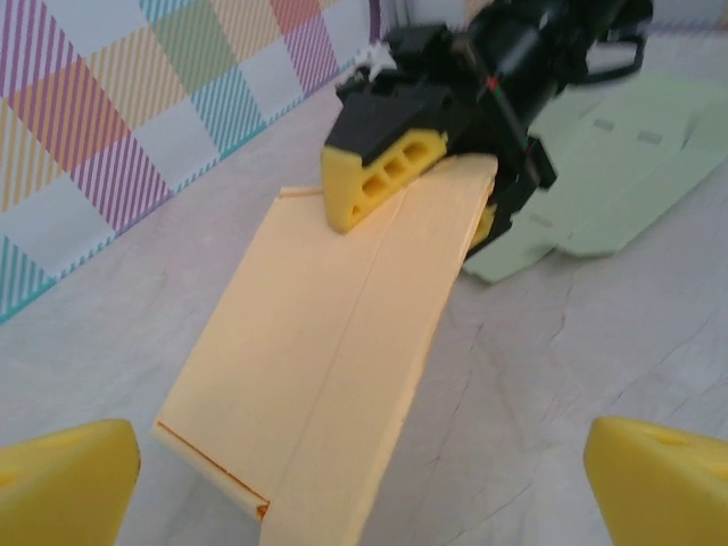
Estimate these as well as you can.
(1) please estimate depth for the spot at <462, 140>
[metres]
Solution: That's 0.216m.
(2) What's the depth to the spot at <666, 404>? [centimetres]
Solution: Roughly 24.3cm.
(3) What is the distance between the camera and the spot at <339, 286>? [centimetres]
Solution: Roughly 19.5cm from the viewpoint.
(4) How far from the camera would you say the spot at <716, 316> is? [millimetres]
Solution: Roughly 269mm.
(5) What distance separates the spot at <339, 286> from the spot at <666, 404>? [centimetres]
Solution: About 19.5cm.
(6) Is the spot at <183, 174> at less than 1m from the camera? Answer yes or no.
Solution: yes
